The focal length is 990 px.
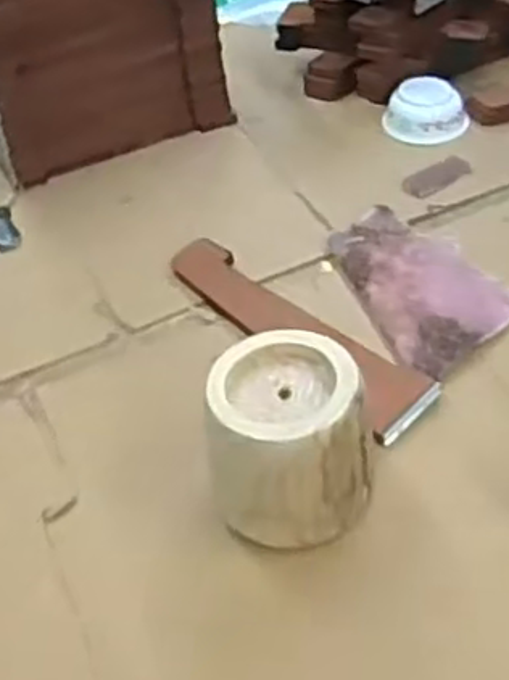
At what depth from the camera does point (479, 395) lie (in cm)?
93.7

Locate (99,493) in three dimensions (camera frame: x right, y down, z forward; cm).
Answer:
(-13.3, 13.1, 90.8)

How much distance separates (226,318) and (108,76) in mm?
390

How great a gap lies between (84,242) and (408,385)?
454mm

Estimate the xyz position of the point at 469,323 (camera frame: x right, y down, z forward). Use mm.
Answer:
(220, -17, 1004)

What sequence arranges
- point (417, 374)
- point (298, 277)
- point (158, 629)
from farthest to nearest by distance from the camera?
point (298, 277), point (417, 374), point (158, 629)

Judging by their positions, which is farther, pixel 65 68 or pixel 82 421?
pixel 65 68

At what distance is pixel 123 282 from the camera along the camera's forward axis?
1125mm

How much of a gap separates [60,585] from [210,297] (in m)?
0.36

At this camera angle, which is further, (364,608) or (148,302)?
(148,302)

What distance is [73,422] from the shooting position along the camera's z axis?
3.199 ft

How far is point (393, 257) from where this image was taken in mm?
1102

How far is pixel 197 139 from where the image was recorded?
1.34 metres

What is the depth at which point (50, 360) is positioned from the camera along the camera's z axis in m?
1.05

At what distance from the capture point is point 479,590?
795mm

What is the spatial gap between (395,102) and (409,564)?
691 mm

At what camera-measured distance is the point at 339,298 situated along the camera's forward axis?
105.6cm

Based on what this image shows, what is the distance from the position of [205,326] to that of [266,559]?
0.30 meters

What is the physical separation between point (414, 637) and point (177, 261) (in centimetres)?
51.1

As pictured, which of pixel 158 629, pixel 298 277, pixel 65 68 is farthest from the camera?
pixel 65 68

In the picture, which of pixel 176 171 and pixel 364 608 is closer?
pixel 364 608

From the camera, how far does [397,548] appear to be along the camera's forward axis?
838mm

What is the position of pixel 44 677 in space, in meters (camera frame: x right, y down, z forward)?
(-0.151, 0.244, 0.785)
